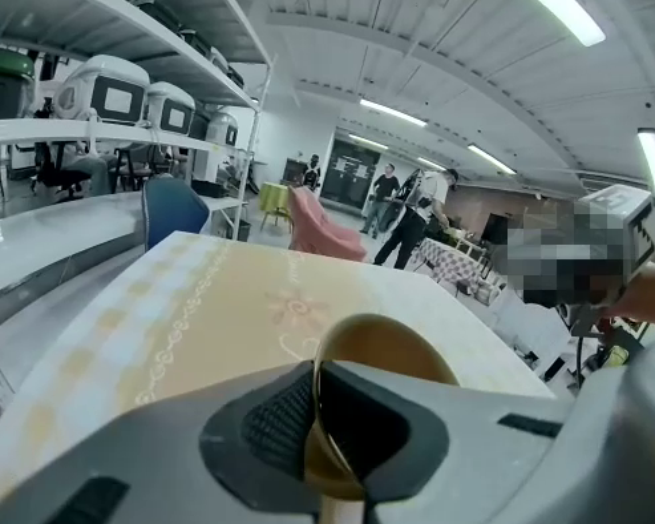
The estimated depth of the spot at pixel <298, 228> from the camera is 1.45 m.
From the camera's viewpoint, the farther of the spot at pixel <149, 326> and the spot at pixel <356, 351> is the spot at pixel <149, 326>.
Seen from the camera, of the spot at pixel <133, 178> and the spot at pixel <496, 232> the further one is the spot at pixel <496, 232>.
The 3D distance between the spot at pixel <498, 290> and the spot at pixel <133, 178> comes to 5.14 m.
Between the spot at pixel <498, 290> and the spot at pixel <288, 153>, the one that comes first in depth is the spot at pixel <498, 290>.
